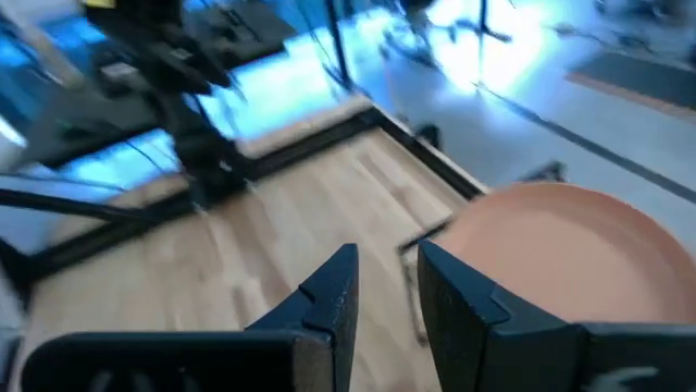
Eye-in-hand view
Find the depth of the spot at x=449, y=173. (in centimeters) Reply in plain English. Relative to the camera, the spot at x=449, y=173 sits at a depth of 63.0cm.
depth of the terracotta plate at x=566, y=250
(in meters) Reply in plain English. Seen from the camera, the terracotta plate at x=566, y=250 lies at a depth of 0.301m.
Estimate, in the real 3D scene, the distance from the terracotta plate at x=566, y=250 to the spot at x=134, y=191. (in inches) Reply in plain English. The terracotta plate at x=566, y=250 and the spot at x=134, y=191 sit about 32.5in from each other.
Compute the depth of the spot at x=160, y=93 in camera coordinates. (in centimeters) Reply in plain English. The spot at x=160, y=93 has a depth from the camera of 41.2cm.
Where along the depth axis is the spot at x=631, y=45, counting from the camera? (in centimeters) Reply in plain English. The range from the camera to the spot at x=631, y=45 is 239.5cm.
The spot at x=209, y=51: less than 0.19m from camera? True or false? False
